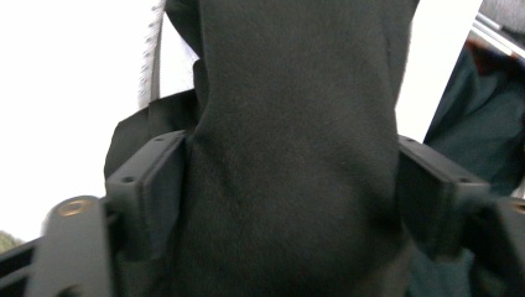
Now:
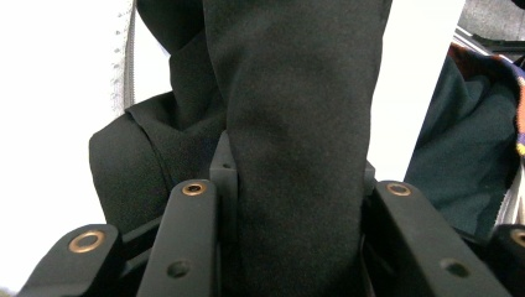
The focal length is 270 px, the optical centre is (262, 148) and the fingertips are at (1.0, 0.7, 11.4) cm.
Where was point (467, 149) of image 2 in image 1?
[473, 146]
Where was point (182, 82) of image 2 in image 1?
[202, 87]
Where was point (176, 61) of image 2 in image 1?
[198, 67]
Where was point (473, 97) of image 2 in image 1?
[485, 92]
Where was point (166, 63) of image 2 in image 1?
[190, 63]
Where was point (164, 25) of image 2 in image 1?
[189, 30]
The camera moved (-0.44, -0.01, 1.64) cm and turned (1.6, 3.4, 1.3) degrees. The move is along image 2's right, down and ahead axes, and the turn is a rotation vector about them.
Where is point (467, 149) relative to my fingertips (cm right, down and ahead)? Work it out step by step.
Same point in image 1: (473, 146)
Lens distortion: small
With the camera's turn undone = (473, 146) rotated by (-1.6, -3.4, -1.3) degrees = (448, 149)
Parallax in x = 448 - 467 = -19 px
Pixels from centre = 448 - 262 = 186 px
Depth = (focal length * move right - pixels from centre * move ahead) / parallax = (270 * (-0.44) - 186 * 1.64) / (-19) = (-118.8 - 305.04) / (-19) = -423.84 / (-19) = 22.3 cm
Right of the camera: about 17.1 cm
Down from the camera: about 0.0 cm
Offset = (right, down, depth) - fingertips = (17.1, 0.0, 22.3) - (1.0, 0.7, 11.4) = (16.1, -0.7, 10.9) cm
Between the fingers? no
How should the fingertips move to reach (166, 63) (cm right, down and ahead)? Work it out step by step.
Same point in image 1: (190, 63)
Lens distortion: small
With the camera's turn undone = (190, 63) rotated by (-1.6, -3.4, -1.3) degrees = (171, 72)
Parallax in y = 72 - 63 = 9 px, too small to triangulate
Depth: about 13.9 cm
Right of the camera = (x - centre x) * depth / focal length = (166 - 262) * 13.9 / 270 = -4.9 cm
Down from the camera = (y - centre y) * depth / focal length = (63 - 148) * 13.9 / 270 = -4.4 cm
Offset = (right, down, depth) - fingertips = (-4.9, -4.4, 13.9) - (1.0, 0.7, 11.4) = (-5.9, -5.1, 2.5) cm
Between the fingers? no
